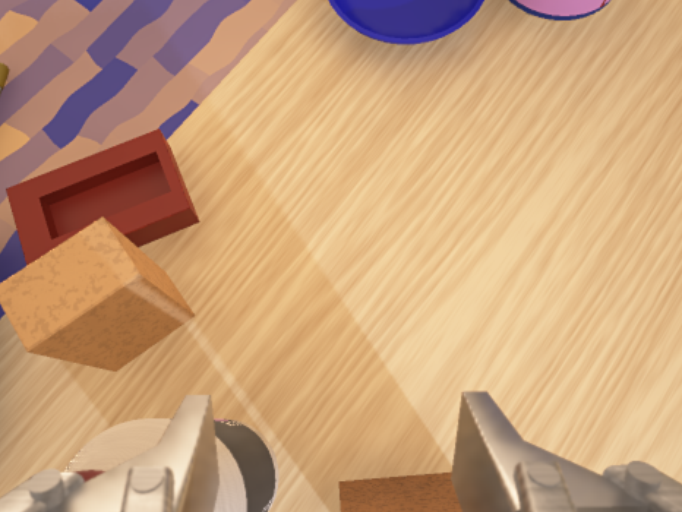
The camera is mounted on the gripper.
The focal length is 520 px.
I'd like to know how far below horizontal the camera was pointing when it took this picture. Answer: 72°
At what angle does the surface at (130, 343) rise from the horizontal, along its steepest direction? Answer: 90°
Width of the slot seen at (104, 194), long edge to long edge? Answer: 2.5 cm
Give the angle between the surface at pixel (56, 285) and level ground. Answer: 0°
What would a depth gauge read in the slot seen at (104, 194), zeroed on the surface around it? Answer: 1.0 cm
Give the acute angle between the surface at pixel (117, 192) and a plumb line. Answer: 90°
